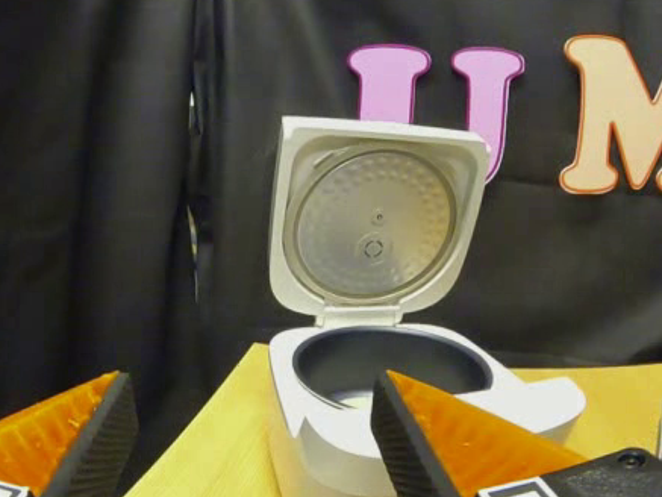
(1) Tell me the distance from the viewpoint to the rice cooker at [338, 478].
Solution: The depth is 0.299 m.
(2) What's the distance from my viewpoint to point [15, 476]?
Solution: I'd say 0.081 m.
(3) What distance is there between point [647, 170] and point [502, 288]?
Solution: Best guess: 0.369 m.
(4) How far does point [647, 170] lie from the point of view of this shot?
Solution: 0.747 m or so.
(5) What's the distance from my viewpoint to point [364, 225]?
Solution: The camera is 0.528 m from point [364, 225].
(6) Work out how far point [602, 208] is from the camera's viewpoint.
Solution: Its depth is about 0.789 m.
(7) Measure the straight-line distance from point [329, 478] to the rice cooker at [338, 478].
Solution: Close to 0.009 m.
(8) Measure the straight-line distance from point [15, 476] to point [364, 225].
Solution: approx 0.467 m
